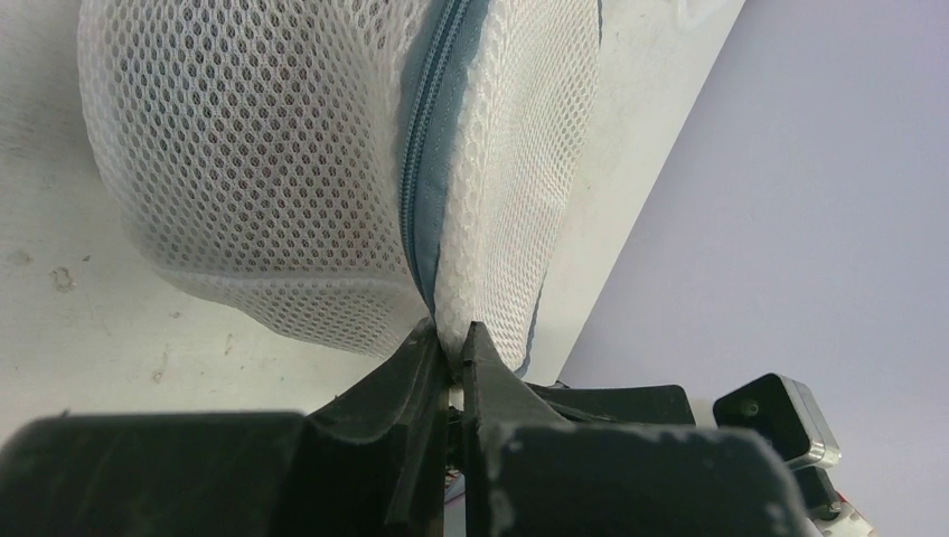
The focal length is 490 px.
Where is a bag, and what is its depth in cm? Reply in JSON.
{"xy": [337, 139], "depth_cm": 13.5}
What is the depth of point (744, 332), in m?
0.70
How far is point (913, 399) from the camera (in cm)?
60.0
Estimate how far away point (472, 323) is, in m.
0.13
